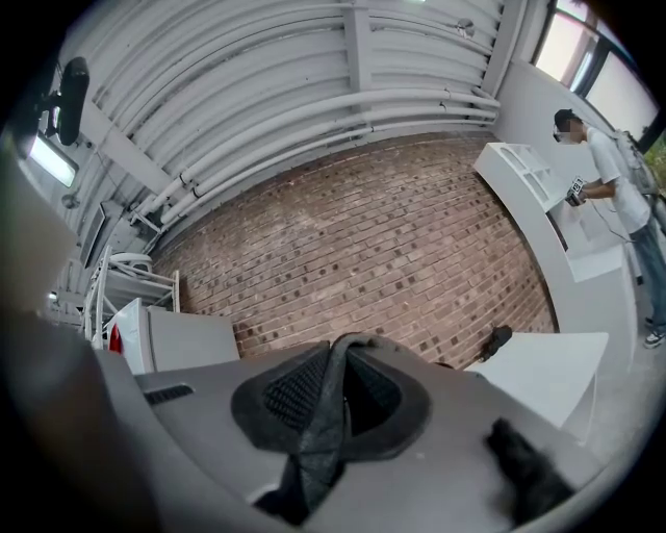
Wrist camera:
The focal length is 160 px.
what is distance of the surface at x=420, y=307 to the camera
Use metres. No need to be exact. 0.77 m
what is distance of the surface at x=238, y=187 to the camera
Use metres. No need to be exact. 1.20 m
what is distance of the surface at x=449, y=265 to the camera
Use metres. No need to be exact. 0.81 m
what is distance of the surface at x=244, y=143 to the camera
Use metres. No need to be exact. 0.83 m
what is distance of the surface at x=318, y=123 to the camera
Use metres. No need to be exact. 0.93 m
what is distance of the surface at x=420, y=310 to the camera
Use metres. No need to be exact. 0.77 m
